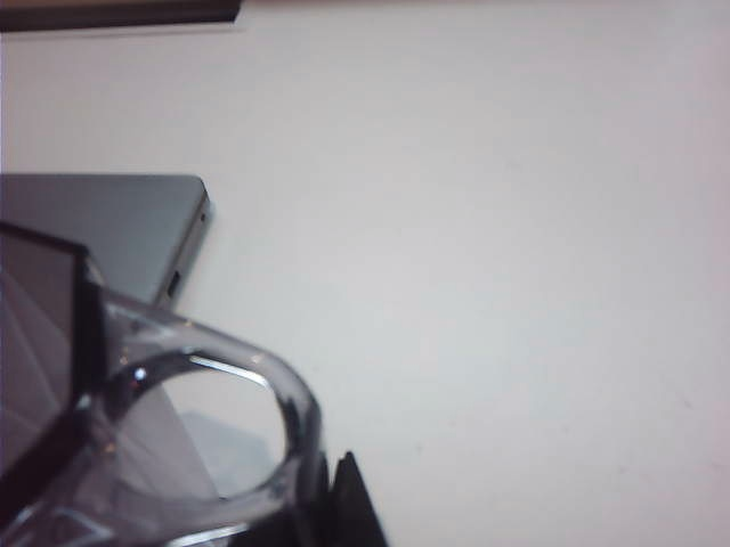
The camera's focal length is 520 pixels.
shallower of pixel [302, 250] and pixel [607, 410]	pixel [607, 410]
distance between pixel [302, 250] and pixel [639, 364] (cm)	15.8
pixel [639, 364] compared to pixel [11, 95], nearer	pixel [639, 364]
camera range to pixel [371, 156] (cm)	30.9
range pixel [371, 156] to pixel [607, 410] (cm)	18.8
distance camera to pixel [678, 490] (cm)	17.6
pixel [179, 252] distance from lens (cm)	23.9
